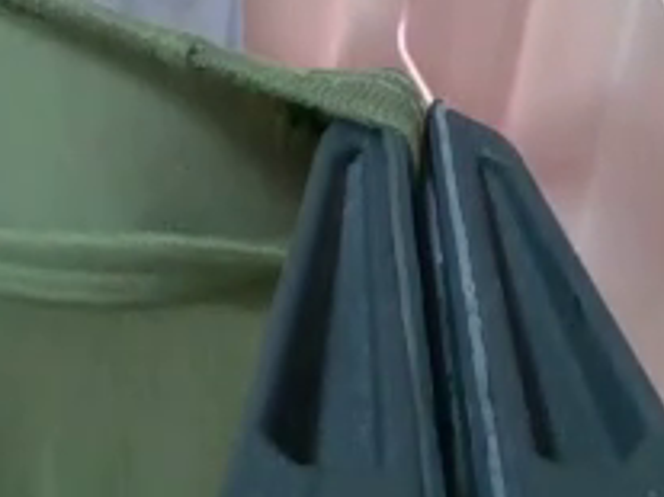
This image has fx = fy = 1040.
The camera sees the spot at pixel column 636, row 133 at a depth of 611 mm.
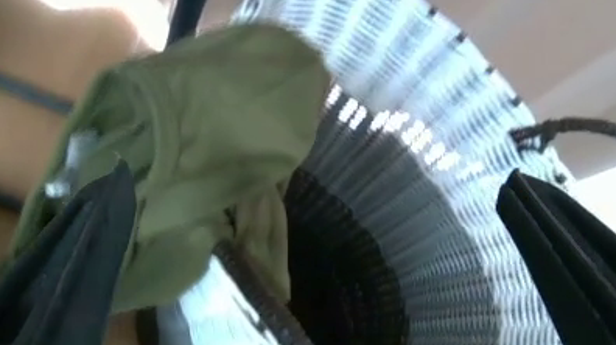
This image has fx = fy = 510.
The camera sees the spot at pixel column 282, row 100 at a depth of 258 mm.
